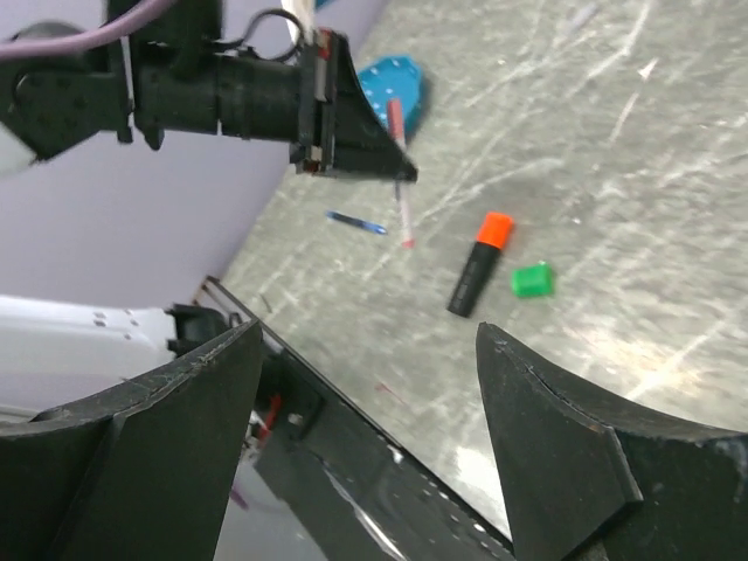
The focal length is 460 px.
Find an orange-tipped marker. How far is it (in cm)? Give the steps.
Position in the image: (492, 239)
Endpoints: (460, 315), (502, 214)
Span in the image = sqrt((502 - 460)^2 + (315 - 214)^2) = 109 px
True span: about 10.4 cm
Depth = focal length * true span / span in the image = 460 * 10.4 / 109 = 43.9 cm
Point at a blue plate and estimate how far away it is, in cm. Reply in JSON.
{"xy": [393, 76], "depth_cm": 66.4}
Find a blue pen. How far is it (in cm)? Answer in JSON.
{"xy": [357, 222], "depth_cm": 59.3}
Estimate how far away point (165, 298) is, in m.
0.753
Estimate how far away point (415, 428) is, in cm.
42.4
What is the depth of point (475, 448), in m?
0.381
